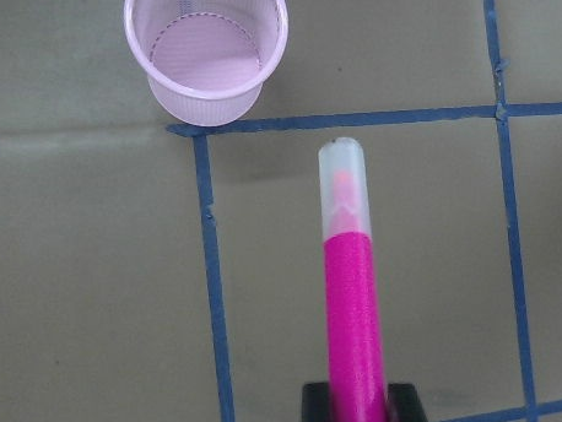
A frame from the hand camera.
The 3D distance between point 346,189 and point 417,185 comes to 272 mm.
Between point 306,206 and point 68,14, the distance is 215 mm.
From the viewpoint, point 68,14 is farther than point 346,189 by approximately 229 mm.
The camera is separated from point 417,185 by 437 mm.
